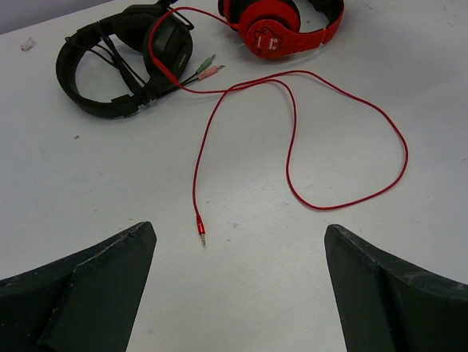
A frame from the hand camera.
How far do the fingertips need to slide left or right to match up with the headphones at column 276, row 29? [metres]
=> right 0.04m
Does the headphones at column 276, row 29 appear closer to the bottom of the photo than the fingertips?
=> no
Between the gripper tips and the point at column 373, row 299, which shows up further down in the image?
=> the point at column 373, row 299
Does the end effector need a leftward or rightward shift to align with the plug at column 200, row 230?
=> left
